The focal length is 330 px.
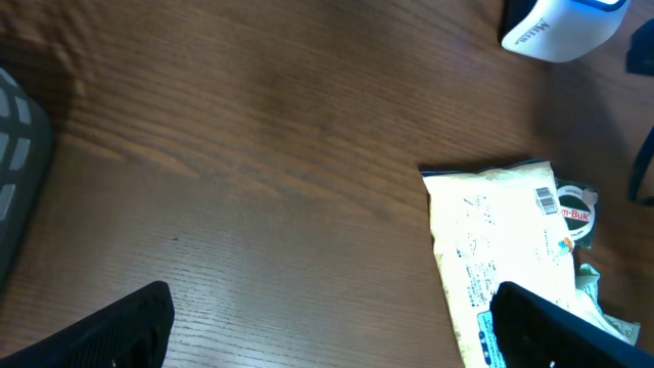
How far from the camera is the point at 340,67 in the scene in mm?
308

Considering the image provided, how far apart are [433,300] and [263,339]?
0.547 feet

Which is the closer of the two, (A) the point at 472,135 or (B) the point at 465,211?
(B) the point at 465,211

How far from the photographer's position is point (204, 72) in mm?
285

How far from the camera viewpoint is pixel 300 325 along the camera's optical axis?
0.300m

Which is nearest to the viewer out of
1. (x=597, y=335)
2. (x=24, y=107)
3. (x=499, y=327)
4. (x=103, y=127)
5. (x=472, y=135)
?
(x=597, y=335)

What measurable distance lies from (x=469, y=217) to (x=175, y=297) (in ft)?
0.870

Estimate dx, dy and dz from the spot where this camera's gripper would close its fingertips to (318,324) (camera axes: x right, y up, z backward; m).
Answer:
(-0.010, -0.094, -0.208)

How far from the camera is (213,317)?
0.286 metres

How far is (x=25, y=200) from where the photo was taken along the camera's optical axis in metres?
0.241

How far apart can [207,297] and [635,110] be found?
49.6 centimetres

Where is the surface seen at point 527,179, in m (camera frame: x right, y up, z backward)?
(0.181, 0.005, -0.302)

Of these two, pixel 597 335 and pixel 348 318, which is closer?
pixel 597 335

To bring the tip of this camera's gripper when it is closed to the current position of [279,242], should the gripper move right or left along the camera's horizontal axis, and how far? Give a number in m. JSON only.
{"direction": "left", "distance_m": 0.044}

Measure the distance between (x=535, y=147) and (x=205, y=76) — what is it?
0.336m

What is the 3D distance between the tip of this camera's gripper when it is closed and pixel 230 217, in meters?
0.212

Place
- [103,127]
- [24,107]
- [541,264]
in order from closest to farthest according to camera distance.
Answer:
[24,107] < [103,127] < [541,264]

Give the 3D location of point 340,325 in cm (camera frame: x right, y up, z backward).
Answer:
(1.0, -13.1, -30.8)

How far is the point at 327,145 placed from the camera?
1.002ft

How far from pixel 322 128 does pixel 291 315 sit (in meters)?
0.172

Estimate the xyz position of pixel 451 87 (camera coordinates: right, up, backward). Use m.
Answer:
(0.121, 0.097, -0.330)

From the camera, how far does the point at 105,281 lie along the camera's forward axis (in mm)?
270

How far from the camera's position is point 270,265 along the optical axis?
11.63 inches

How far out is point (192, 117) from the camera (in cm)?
28.3

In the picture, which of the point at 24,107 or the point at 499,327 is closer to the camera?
the point at 499,327

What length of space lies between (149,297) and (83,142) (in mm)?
247

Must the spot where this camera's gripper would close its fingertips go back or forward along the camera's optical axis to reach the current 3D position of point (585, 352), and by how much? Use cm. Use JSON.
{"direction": "back", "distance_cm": 3.4}
